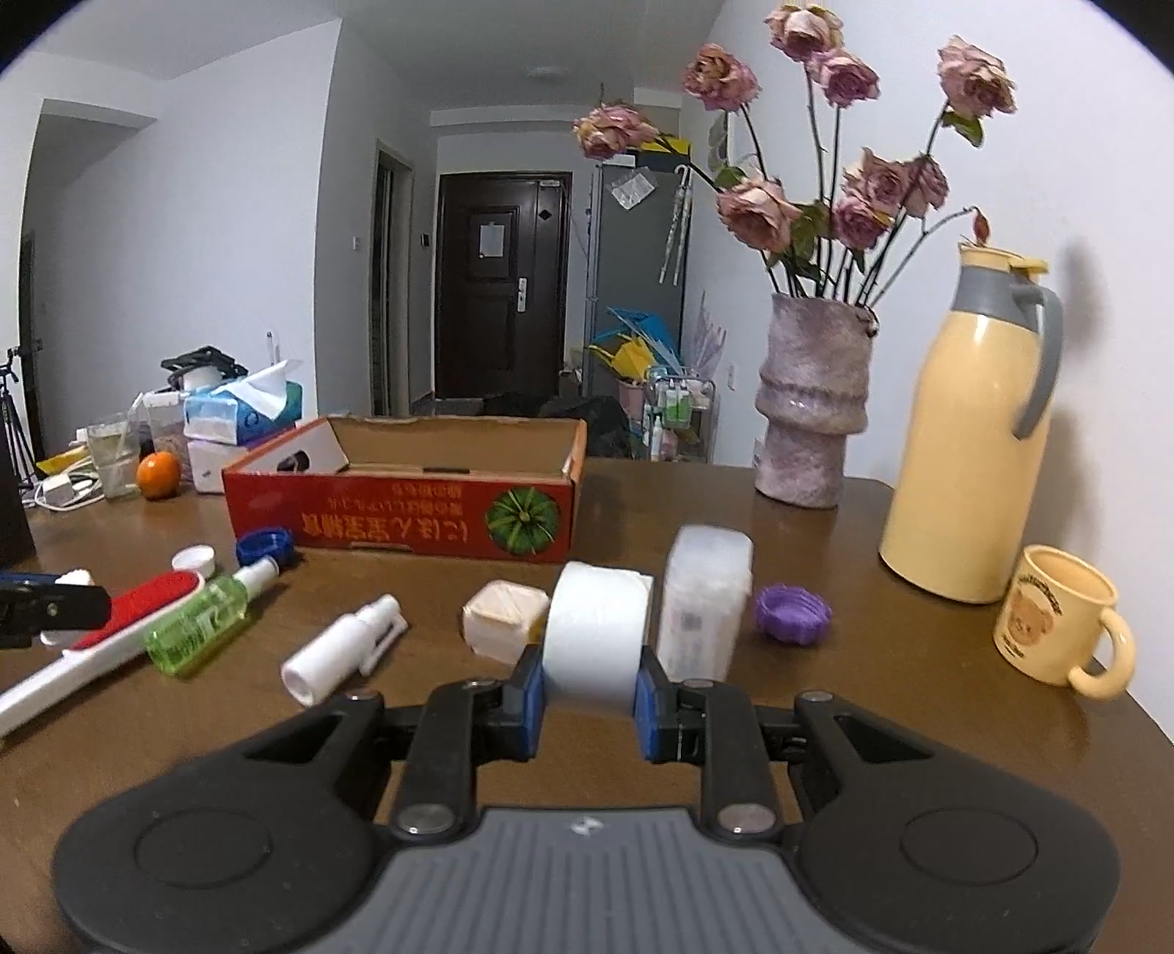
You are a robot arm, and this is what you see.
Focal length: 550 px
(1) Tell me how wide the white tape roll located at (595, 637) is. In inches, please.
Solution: 0.9 in
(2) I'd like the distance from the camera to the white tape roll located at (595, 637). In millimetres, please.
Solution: 130 mm
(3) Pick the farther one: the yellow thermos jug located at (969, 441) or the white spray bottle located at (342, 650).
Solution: the yellow thermos jug
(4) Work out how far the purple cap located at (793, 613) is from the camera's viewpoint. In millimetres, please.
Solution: 360 mm
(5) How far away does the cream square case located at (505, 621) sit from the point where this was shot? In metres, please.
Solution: 0.316 m
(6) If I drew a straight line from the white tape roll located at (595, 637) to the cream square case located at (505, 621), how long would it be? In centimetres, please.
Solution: 19.4 cm
